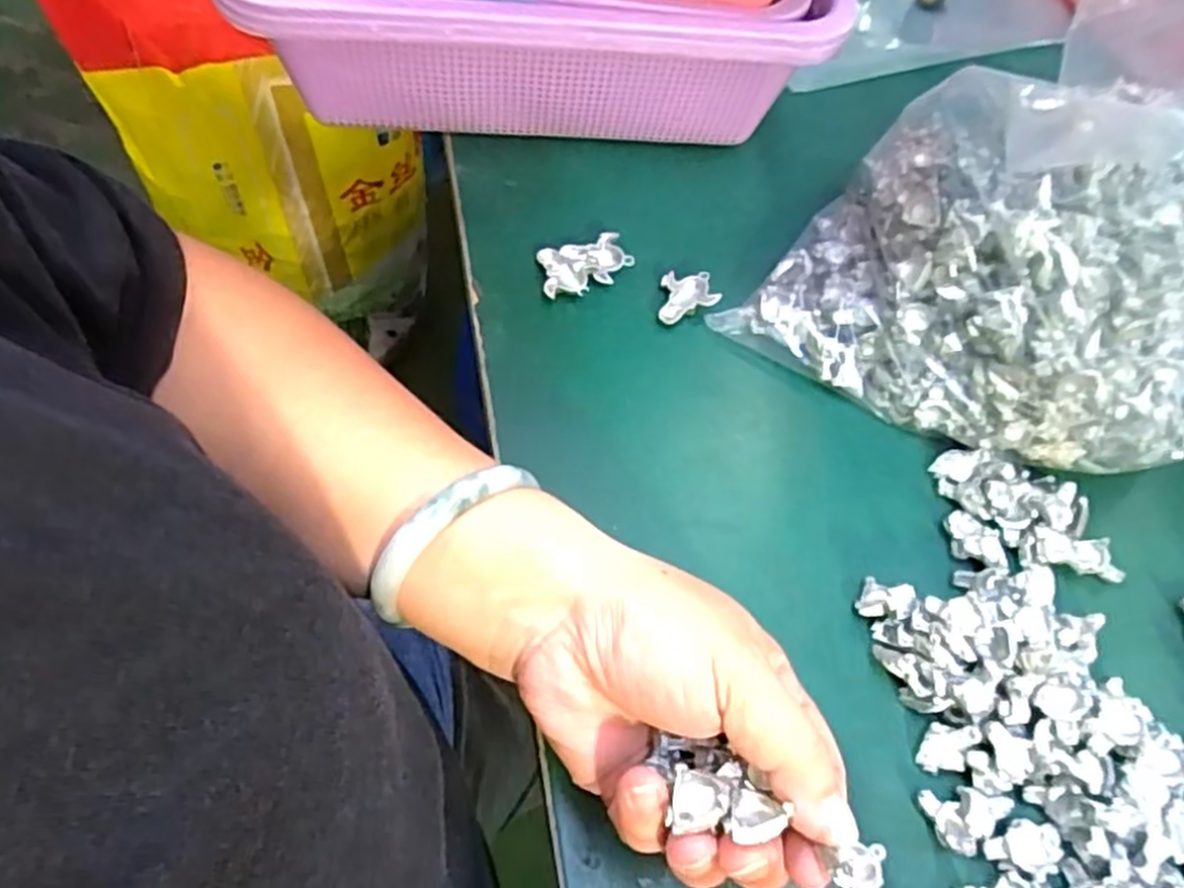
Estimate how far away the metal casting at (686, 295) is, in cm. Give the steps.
Edge pixels: (708, 273), (661, 323)
Physical size: about 3.4 cm
Size in the image = sqrt((708 - 661)^2 + (323 - 273)^2) = 69 px
Focal length: about 780 px
Distance = focal length * physical size / size in the image = 780 * 3.4 / 69 = 38.4 cm
